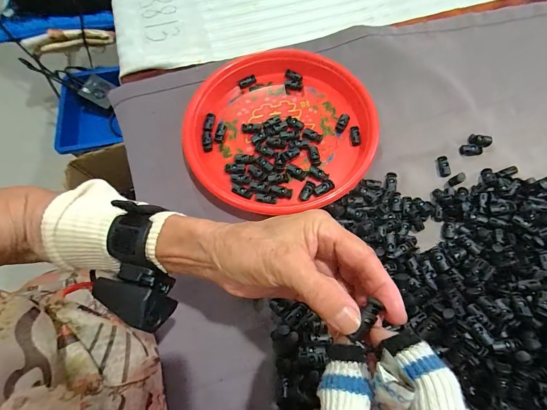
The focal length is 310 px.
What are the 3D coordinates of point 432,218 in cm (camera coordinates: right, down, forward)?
(20.2, 1.7, 37.4)

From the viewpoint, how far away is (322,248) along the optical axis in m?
0.20

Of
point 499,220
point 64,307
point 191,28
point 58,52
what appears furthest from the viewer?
point 58,52

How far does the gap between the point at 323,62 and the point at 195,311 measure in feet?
1.25

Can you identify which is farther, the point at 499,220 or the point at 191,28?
the point at 191,28

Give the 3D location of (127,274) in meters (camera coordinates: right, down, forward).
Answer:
(-0.117, 0.056, 0.257)

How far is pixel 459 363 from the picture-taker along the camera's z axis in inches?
11.08

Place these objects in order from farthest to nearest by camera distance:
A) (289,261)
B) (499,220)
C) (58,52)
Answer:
(58,52) → (499,220) → (289,261)

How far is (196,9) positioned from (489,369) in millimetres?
667

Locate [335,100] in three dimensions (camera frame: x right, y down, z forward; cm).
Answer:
(9.3, -15.4, 44.6)

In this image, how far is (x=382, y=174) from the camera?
1.306 ft

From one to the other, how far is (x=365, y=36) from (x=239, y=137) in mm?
260

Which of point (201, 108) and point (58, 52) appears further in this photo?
point (58, 52)

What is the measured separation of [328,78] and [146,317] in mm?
385

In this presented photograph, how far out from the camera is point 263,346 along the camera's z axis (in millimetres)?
339

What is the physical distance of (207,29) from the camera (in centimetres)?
53.2

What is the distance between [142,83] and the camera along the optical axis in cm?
49.1

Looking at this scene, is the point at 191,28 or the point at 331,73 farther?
the point at 191,28

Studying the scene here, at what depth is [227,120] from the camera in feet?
1.49

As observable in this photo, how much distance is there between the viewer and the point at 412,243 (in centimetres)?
35.2

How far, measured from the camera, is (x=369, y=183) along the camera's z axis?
0.39m

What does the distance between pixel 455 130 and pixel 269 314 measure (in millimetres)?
353

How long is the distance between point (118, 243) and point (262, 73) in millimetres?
341
